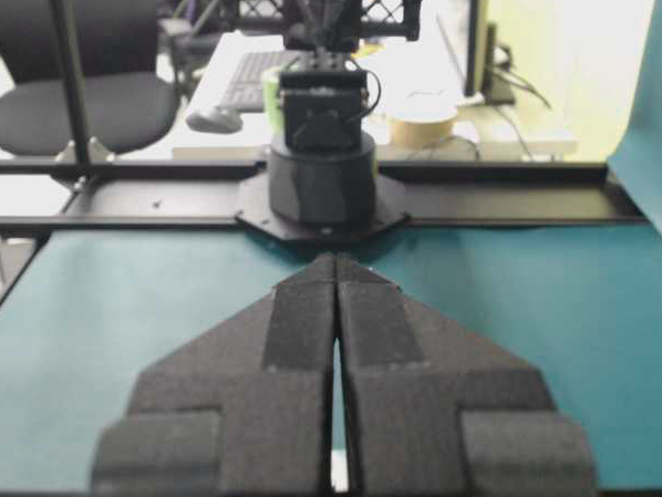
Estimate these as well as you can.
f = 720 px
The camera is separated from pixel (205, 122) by 1.018 meters.
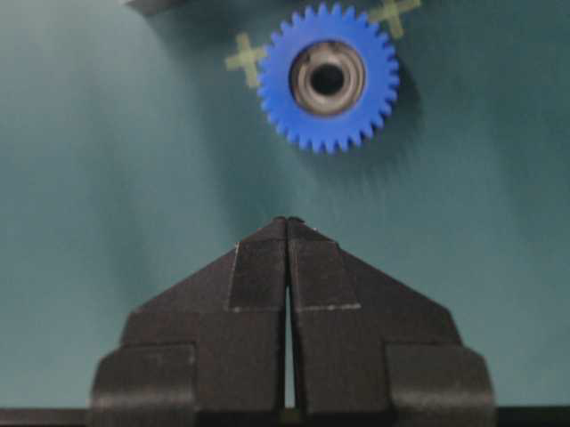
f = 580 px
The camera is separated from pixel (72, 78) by 0.290 meters.
